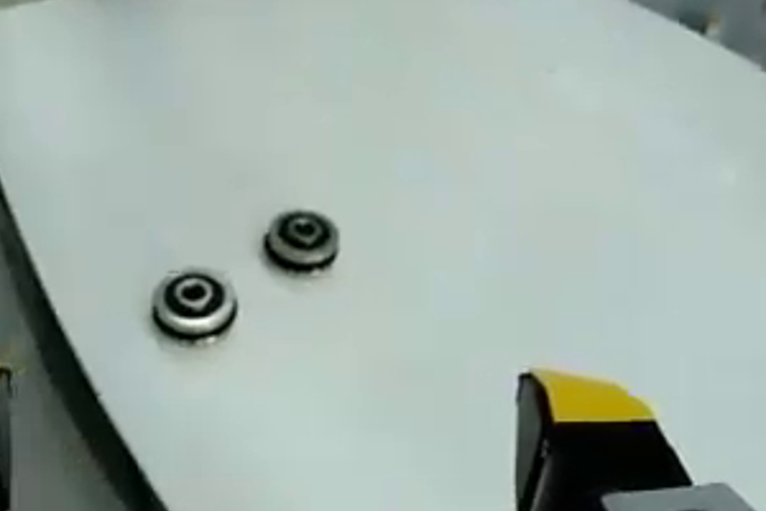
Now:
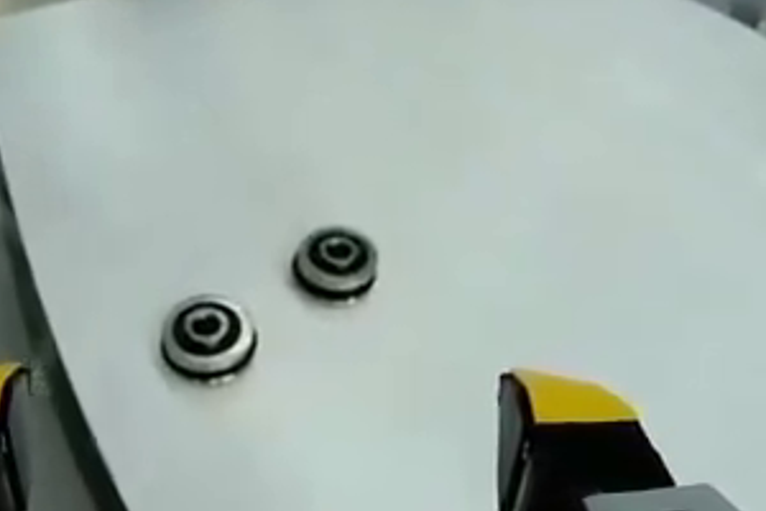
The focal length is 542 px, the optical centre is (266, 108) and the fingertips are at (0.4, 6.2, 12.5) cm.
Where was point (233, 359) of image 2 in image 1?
[217, 323]
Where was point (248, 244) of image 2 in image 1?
[223, 223]
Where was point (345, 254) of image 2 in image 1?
[310, 232]
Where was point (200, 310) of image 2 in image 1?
[188, 280]
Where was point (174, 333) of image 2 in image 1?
[165, 299]
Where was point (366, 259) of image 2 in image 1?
[328, 237]
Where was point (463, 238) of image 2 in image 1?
[416, 223]
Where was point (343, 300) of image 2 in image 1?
[309, 271]
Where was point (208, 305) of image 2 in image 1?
[194, 275]
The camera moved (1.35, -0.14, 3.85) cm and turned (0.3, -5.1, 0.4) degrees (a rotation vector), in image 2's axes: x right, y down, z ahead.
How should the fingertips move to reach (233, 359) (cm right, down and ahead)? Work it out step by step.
Match in image 1: (217, 323)
Lens distortion: too large to triangulate
Depth by eye ≈ 21.4 cm
Right of the camera ≈ -1.4 cm
Down from the camera ≈ 10.7 cm
From the fingertips = (right, down, depth) - fingertips = (-1.4, 10.7, 21.4) - (0.4, 6.2, 12.5) = (-1.8, 4.5, 8.9) cm
Between the fingers? no
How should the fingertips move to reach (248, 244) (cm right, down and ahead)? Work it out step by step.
Match in image 1: (223, 223)
Lens distortion: small
With the camera's turn undone = (223, 223) rotated by (-0.3, 5.1, -0.4) degrees = (272, 226)
Disparity in x = 272 - 248 = 24 px
Pixels from centre = 272 - 266 = 6 px
Depth = (focal length · move right - pixels from centre · move ahead) / disparity = (542 · 1.35 - 6 · 3.85) / 24 = (731.7 - 23.1) / 24 = 708.6 / 24 = 29.5 cm
Right of the camera = (x - centre x) · depth / focal length = (248 - 266) · 29.5 / 542 = -1.0 cm
Down from the camera = (y - centre y) · depth / focal length = (244 - 108) · 29.5 / 542 = 7.4 cm
From the fingertips = (right, down, depth) - fingertips = (-1.0, 7.4, 29.5) - (0.4, 6.2, 12.5) = (-1.4, 1.2, 17.0) cm
Between the fingers? no
